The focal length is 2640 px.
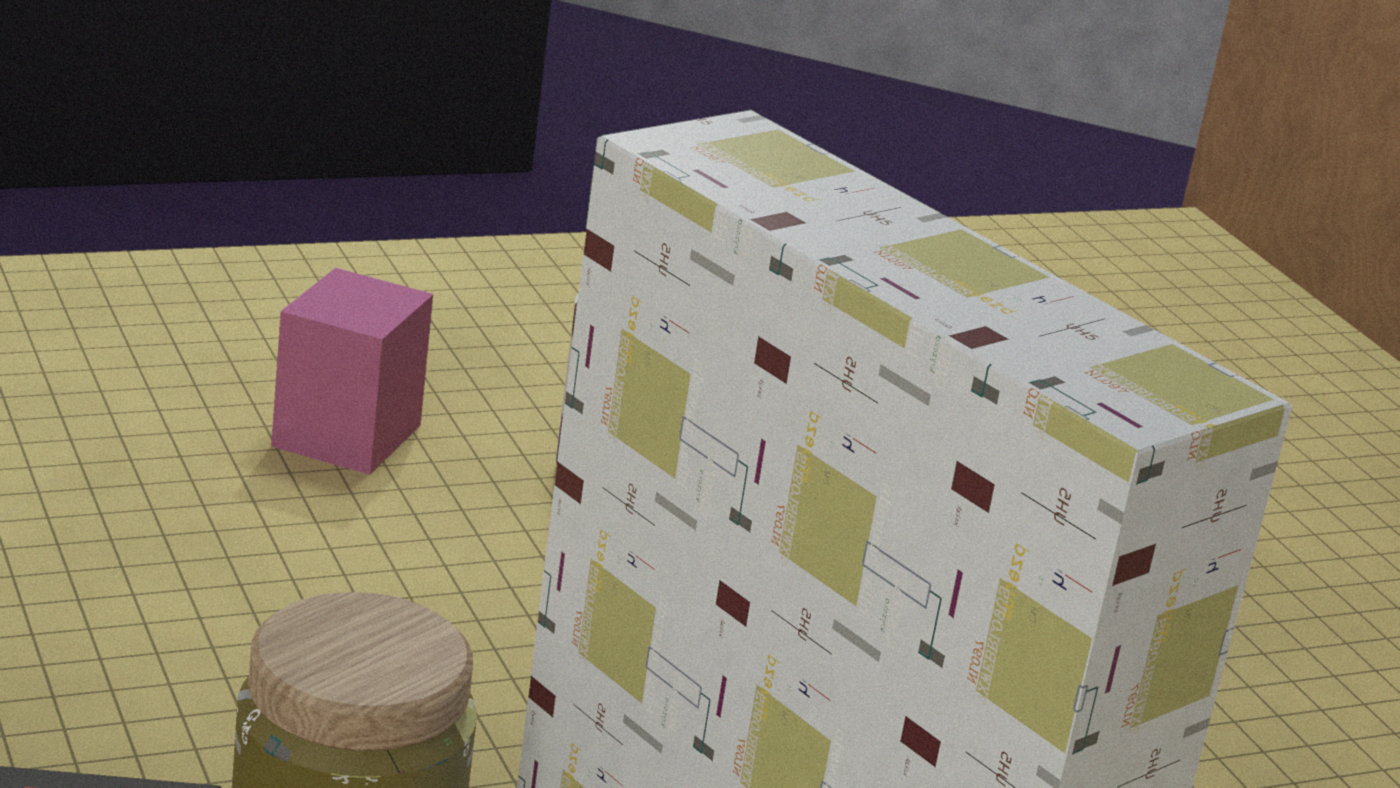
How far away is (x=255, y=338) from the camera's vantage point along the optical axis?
1180mm

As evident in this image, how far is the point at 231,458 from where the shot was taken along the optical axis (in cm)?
108.0

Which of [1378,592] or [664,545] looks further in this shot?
[1378,592]

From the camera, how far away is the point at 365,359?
3.484ft

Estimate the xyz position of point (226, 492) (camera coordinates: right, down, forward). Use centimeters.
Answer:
(-18.9, 3.9, 105.5)

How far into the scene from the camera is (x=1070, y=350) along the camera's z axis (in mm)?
605

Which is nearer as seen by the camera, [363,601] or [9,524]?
[363,601]

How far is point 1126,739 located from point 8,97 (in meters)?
2.99

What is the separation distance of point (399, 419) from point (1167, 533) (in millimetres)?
564

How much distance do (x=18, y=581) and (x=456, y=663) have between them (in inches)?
11.96

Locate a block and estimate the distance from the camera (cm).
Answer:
[351,370], 106.6 cm

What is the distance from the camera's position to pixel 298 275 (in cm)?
124.5

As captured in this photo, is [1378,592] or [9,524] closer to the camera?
[9,524]

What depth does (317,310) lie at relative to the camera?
1.07 m

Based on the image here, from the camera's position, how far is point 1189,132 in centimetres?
420.8

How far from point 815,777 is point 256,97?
2.97 metres

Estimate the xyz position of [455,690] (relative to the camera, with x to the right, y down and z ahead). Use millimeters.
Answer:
(-67, 82, 726)

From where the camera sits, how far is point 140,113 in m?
3.48
